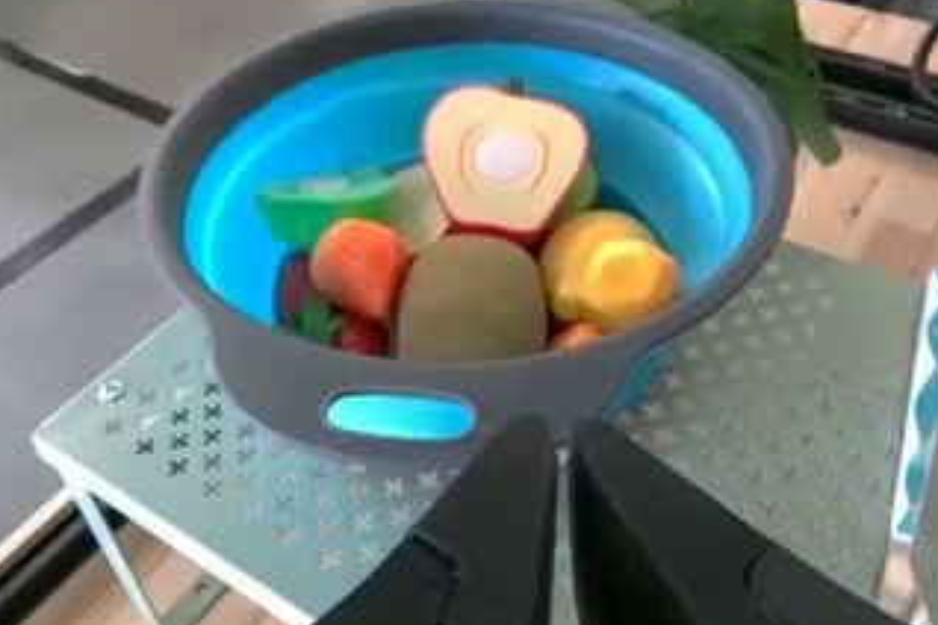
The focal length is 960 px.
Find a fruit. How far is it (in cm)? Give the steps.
Pixel: (358, 260)
Opposite edges: (312, 250), (399, 279)
Span in pixels = sqrt((399 - 312)**2 + (279 - 250)**2) = 92 px
Physical span ~ 2.9 cm
Distance from the camera = focal length * physical span / span in pixels = 960 * 2.9 / 92 = 30.3 cm
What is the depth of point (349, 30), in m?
0.358
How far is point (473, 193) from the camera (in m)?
0.316
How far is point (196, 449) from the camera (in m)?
0.317
